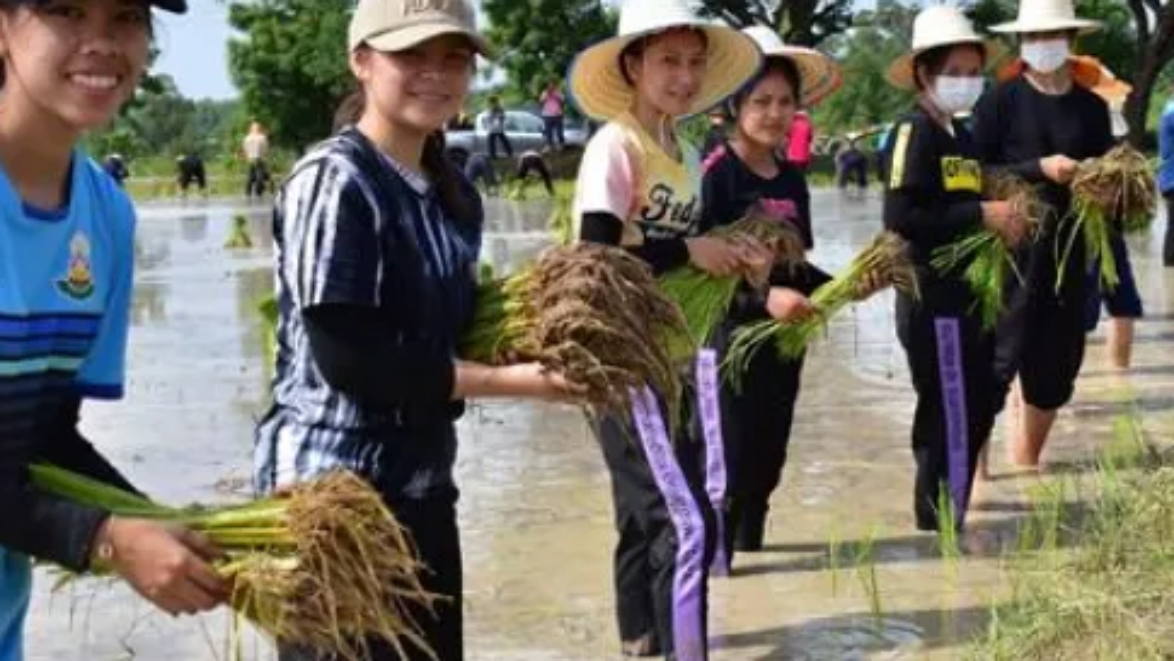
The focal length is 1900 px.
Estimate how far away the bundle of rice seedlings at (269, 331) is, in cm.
883.6
